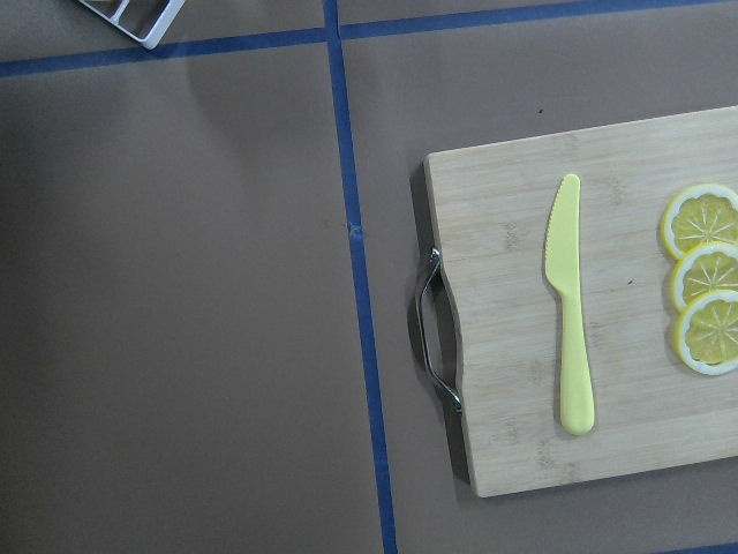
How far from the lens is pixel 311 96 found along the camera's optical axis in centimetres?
36.6

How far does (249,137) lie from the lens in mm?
366

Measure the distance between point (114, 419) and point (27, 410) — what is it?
60 millimetres

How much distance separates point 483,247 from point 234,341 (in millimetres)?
182

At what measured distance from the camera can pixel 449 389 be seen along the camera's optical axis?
0.373m

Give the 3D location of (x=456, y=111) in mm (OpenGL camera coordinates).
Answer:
(59, 116, -369)

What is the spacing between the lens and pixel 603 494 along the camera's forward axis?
38.2 cm

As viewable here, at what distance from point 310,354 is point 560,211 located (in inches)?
7.71

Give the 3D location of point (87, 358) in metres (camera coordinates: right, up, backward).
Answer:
(-0.194, -0.054, -0.369)

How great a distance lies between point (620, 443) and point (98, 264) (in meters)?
0.380

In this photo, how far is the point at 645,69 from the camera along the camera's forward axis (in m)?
0.371

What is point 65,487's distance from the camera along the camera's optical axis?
1.219 ft

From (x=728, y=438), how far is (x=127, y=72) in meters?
0.485

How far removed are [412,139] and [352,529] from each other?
276 millimetres

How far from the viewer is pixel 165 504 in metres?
0.374

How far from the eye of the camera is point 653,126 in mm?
359

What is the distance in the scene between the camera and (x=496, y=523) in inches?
15.01

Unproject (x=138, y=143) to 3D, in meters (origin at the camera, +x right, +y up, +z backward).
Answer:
(-0.156, 0.093, -0.364)
